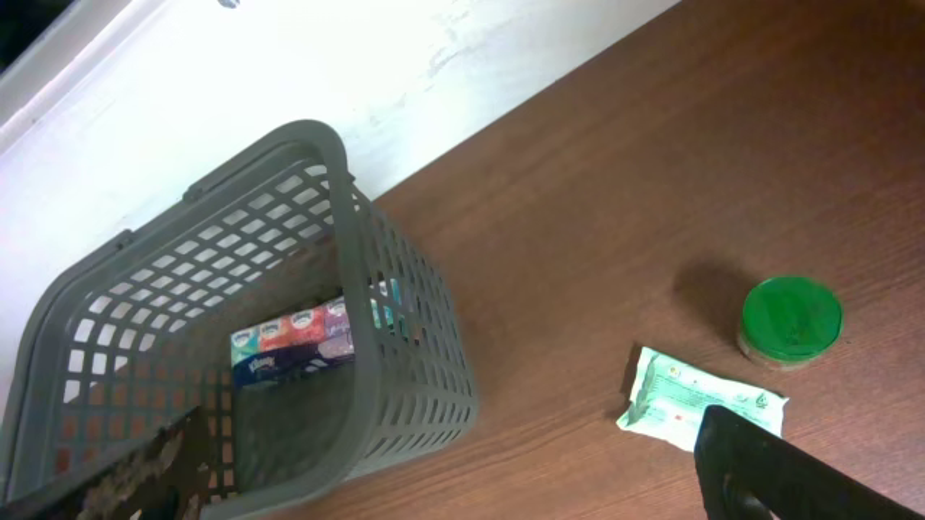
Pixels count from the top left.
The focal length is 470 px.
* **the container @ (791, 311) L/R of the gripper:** right
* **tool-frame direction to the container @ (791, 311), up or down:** down
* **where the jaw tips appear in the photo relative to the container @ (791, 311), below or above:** below
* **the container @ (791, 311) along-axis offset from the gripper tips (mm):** 246
